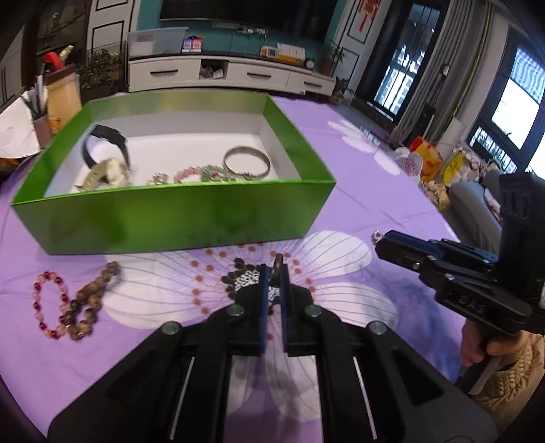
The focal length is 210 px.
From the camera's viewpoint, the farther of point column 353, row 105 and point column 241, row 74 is point column 353, row 105.
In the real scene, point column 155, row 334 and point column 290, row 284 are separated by 0.2 feet, point to point.
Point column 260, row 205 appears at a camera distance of 0.5 feet.
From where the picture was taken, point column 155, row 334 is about 0.2 feet away.
